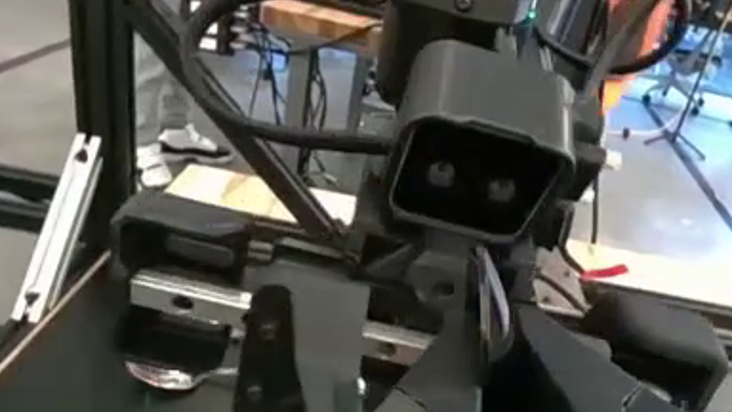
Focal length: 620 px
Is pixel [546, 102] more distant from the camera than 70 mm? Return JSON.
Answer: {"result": true}
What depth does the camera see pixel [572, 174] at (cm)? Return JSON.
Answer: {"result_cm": 16.3}
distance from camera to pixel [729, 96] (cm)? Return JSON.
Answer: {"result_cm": 389.0}
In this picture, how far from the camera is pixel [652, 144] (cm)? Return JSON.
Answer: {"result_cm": 365.6}
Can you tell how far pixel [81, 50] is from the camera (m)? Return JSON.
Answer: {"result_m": 0.509}
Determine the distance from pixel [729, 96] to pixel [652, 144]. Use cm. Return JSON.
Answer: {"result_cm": 78.3}
